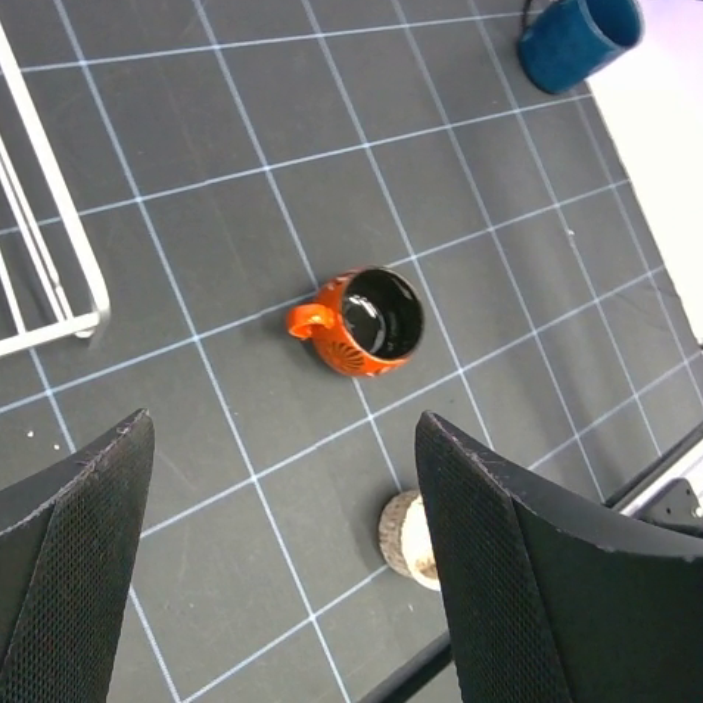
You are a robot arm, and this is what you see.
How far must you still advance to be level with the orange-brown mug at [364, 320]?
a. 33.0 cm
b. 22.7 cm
b
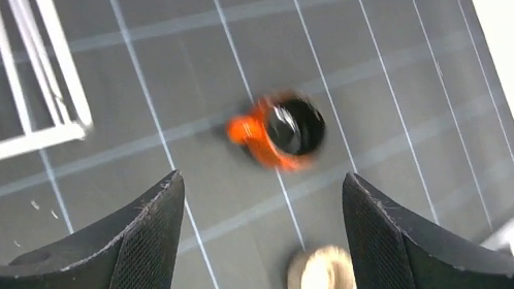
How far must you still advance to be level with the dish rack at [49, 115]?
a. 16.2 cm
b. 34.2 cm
a
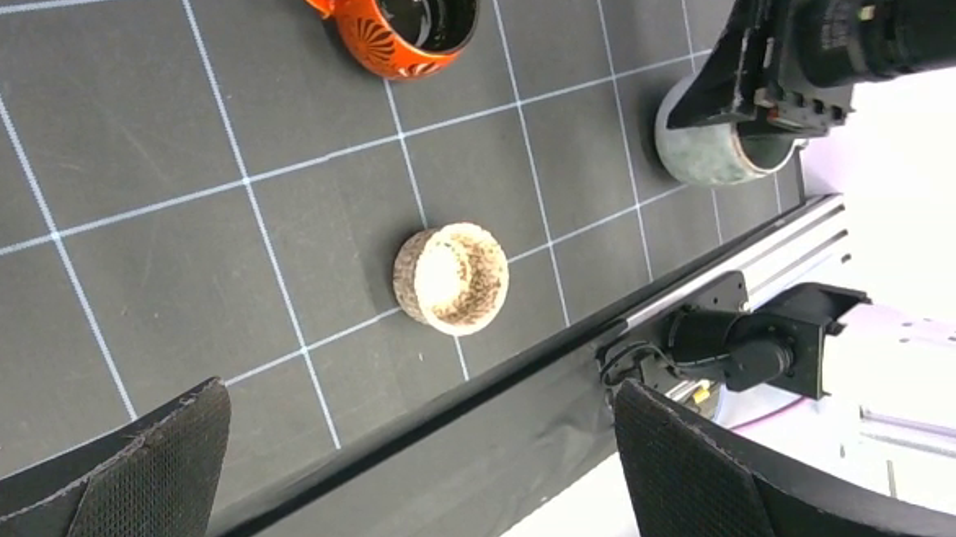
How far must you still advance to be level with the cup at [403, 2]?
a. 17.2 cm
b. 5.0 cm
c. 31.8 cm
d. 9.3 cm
c
